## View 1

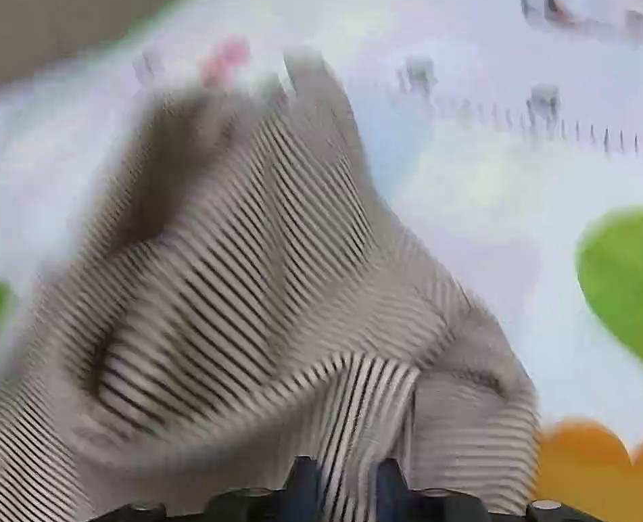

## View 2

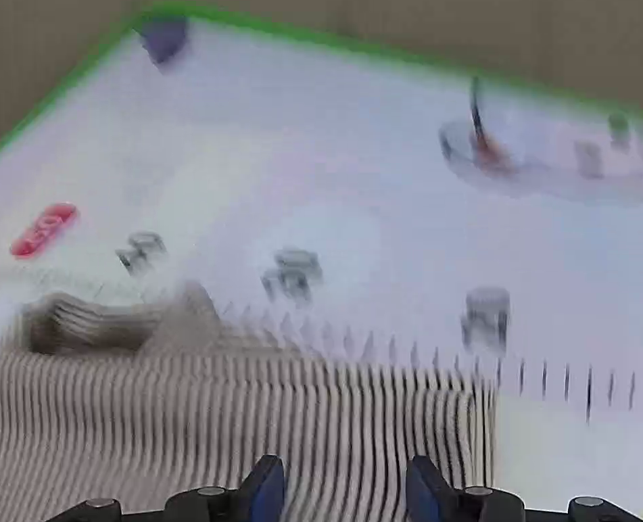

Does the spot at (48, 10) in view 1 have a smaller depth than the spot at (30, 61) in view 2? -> No
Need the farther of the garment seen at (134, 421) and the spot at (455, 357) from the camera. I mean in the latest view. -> The spot at (455, 357)
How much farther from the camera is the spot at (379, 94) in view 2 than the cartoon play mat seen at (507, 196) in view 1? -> 0.128 m
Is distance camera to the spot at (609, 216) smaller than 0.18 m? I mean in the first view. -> No
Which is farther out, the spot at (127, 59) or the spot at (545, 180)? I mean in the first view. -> The spot at (127, 59)
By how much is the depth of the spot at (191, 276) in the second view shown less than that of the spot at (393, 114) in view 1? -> 0.071 m
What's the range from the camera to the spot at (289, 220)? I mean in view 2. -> 0.306 m
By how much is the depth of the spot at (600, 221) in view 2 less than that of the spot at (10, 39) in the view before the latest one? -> 0.344 m
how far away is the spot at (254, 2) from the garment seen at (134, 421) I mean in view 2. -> 0.379 m
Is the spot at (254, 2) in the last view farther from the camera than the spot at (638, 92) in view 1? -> Yes
